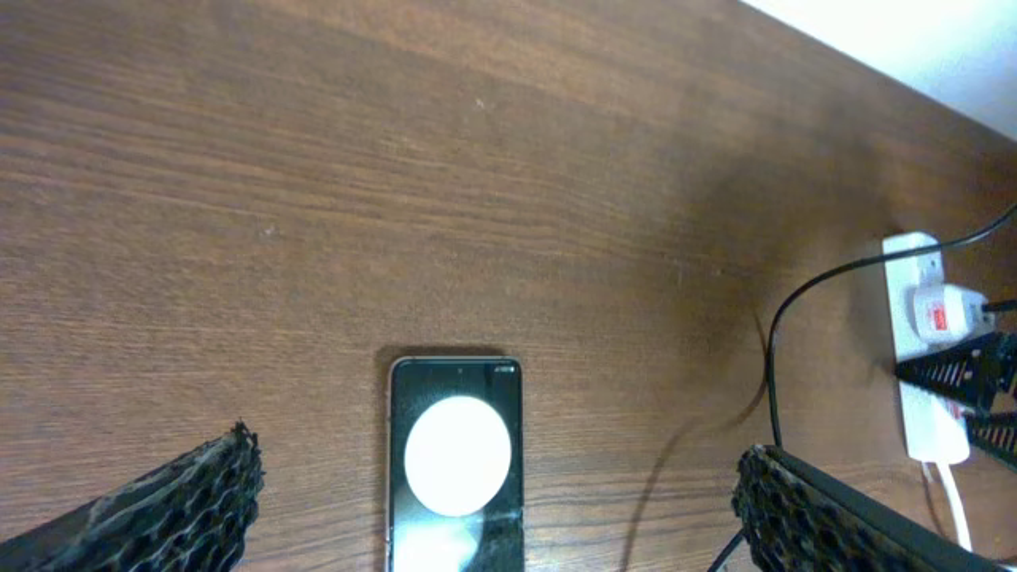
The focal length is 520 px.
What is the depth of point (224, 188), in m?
0.230
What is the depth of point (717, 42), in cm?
42.4
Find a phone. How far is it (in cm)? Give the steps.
Pixel: (453, 531)
Edges: (388, 464), (522, 464)
Size in pixels = 522 − 388 = 134 px
Actual size ≈ 6.9 cm
Depth = focal length × actual size / size in pixels = 520 × 6.9 / 134 = 26.8 cm
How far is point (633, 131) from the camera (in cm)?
36.0
